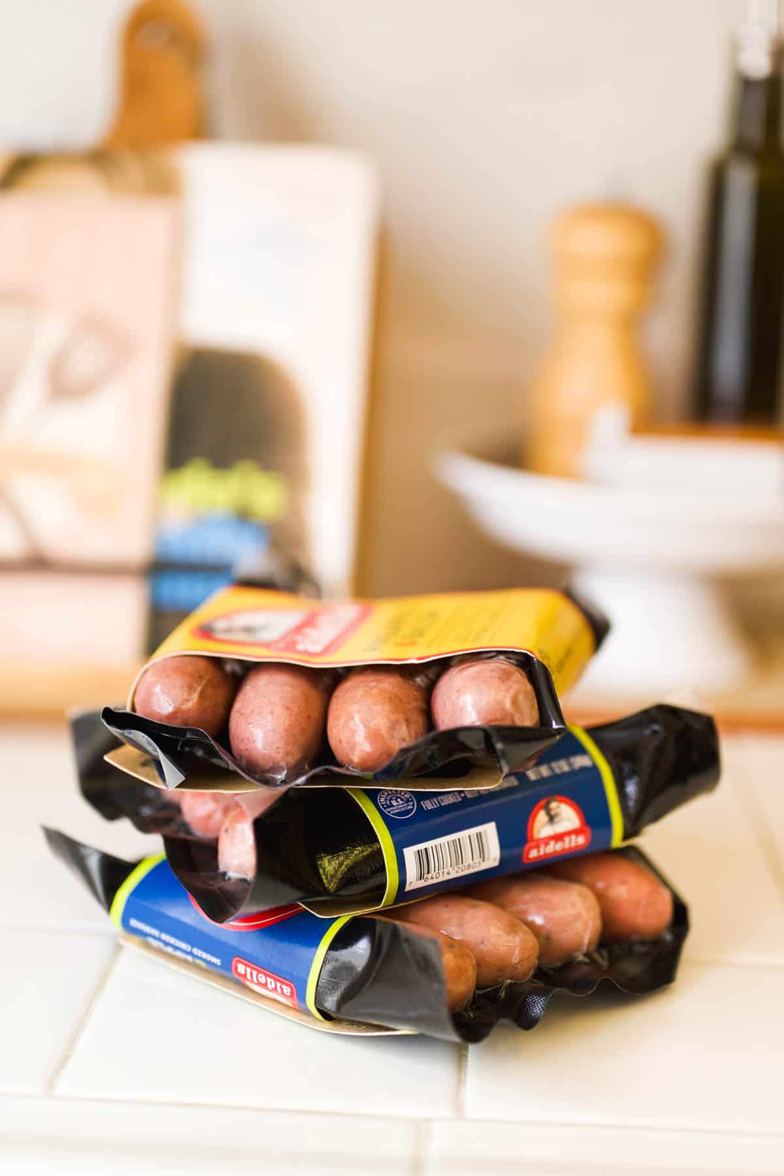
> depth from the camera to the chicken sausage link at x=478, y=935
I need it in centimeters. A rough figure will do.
56 cm
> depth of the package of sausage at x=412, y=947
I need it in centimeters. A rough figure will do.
53 cm
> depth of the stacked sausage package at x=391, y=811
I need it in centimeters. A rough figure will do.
55 cm
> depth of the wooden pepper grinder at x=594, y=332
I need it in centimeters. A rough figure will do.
94 cm
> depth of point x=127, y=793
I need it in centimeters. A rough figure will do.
62 cm
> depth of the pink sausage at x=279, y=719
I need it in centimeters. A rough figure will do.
55 cm
